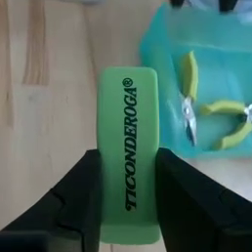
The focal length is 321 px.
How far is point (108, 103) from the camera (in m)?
0.110
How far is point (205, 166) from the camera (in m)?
0.403
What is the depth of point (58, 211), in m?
0.066
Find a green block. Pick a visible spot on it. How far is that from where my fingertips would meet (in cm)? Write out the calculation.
Where the fingertips would meet: pixel (133, 168), depth ≈ 10.9 cm
Green block: pixel (128, 169), depth ≈ 10.2 cm
Forward = object depth − fingertip depth = 10.2 − 10.9 = -0.7 cm
Right of the fingertips ≈ -0.2 cm
Down from the fingertips ≈ -0.1 cm
Total distance = √(forward² + right² + down²) = √((-0.7)² + (-0.2)² + (-0.1)²) = 0.7 cm
